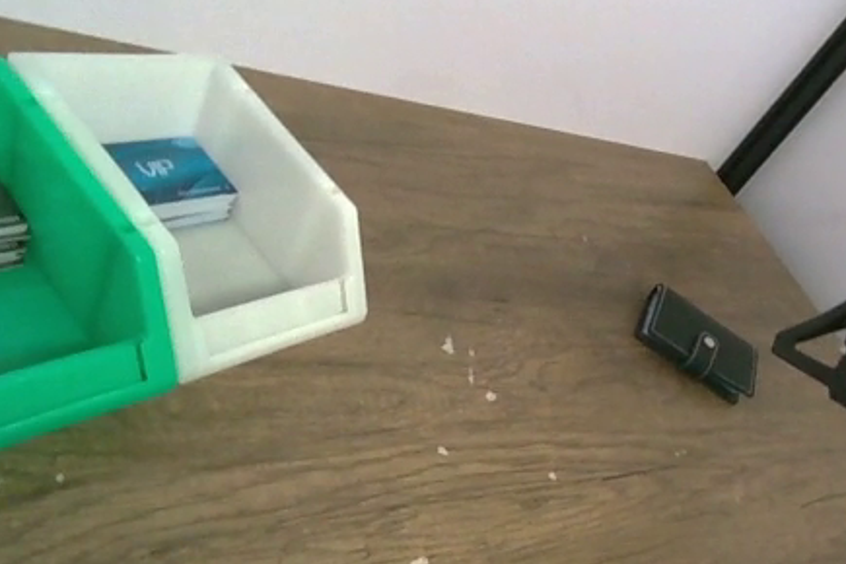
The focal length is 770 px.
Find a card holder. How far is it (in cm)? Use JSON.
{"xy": [673, 327], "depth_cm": 63.1}
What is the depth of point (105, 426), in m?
0.362
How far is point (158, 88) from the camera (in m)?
0.440
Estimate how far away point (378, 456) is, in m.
0.429
